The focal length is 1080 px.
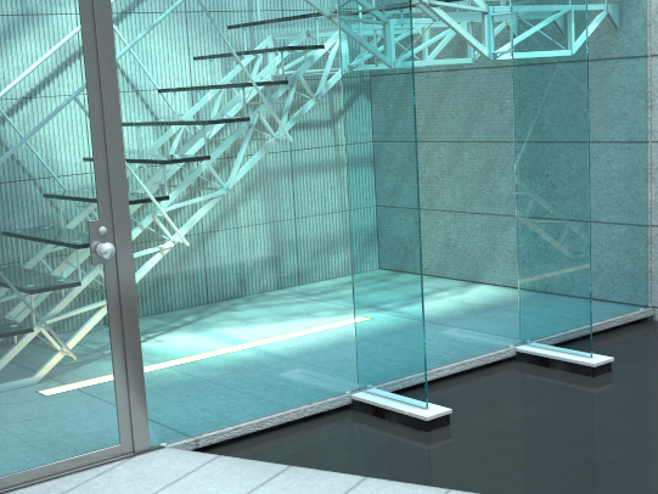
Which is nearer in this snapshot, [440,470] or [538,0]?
[440,470]

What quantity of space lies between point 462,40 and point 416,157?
0.85 meters

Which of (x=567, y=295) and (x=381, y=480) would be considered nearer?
(x=381, y=480)

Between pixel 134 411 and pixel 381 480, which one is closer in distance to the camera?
pixel 381 480

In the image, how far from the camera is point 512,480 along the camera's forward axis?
11.1 ft

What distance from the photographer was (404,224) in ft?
12.7

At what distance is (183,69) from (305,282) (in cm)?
92

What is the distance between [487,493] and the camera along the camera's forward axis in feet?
10.7

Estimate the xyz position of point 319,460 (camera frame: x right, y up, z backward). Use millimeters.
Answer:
(-33, -720, -3622)

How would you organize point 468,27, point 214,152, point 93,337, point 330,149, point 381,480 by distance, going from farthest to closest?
point 468,27
point 330,149
point 214,152
point 93,337
point 381,480

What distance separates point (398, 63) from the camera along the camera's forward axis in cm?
379

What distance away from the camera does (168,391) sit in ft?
12.0

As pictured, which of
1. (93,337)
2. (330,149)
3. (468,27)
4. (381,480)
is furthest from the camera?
(468,27)

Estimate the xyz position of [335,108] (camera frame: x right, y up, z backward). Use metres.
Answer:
(0.02, 0.51, -4.03)

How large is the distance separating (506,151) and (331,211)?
98 cm

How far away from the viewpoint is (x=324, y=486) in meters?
3.23

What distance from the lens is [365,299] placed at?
4102 millimetres

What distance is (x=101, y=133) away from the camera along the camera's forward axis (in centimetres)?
343

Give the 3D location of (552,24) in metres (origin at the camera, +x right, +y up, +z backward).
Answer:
(0.90, 0.89, -4.43)

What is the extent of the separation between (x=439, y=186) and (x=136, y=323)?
4.81 feet

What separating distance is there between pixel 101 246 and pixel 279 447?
0.96 meters

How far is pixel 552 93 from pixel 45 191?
85.8 inches

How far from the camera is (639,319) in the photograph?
5298 mm
